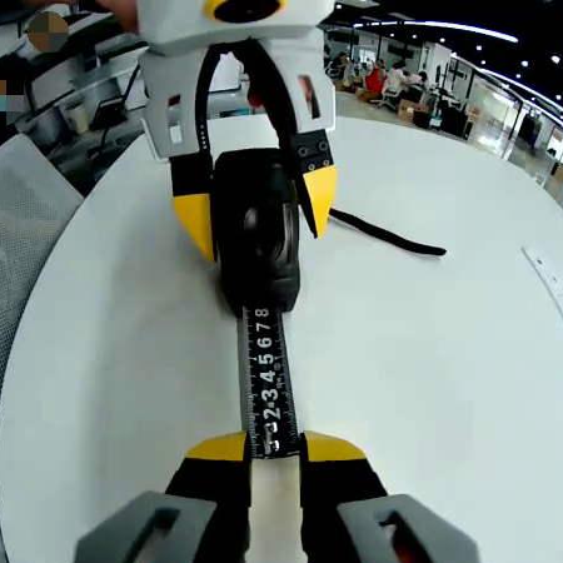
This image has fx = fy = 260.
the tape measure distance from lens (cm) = 13.9
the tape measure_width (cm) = 2.2
